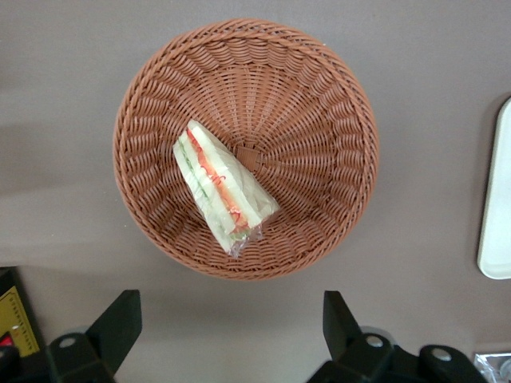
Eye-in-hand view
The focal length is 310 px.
- is the basket over 600 millimeters wide
(yes/no)
= No.
- At what distance from the camera does the basket appear? (in mm)
= 364
